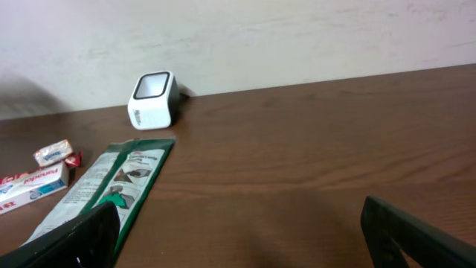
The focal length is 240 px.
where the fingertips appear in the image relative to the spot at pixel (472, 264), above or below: above
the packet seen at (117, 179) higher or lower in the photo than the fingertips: higher
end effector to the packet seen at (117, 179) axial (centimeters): 22.5
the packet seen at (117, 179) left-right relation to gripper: left
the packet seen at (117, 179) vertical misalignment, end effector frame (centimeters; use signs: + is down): 14.2
